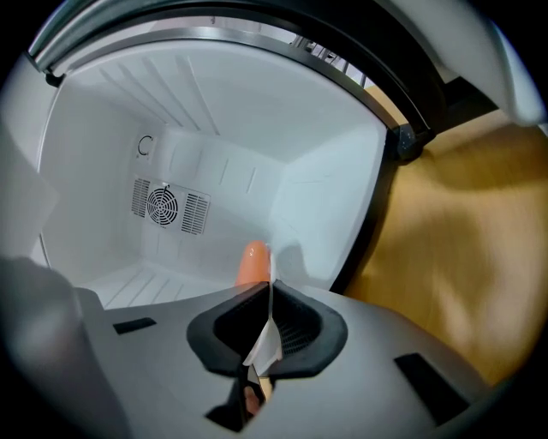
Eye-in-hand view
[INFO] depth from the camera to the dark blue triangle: not found
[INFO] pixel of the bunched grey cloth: not in view
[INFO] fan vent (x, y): [162, 206]
